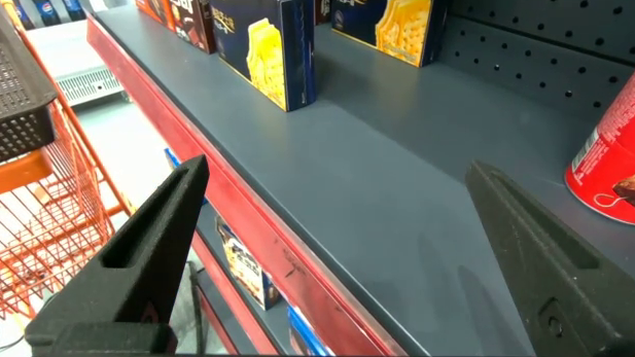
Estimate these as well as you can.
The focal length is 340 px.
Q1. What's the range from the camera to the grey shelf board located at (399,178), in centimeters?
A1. 29

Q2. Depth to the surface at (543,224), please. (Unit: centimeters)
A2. 9

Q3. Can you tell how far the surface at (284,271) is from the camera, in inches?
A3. 10

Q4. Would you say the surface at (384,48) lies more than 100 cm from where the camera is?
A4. No.

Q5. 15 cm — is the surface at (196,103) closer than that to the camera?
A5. No.

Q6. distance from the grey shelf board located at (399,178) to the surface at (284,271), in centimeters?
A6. 12

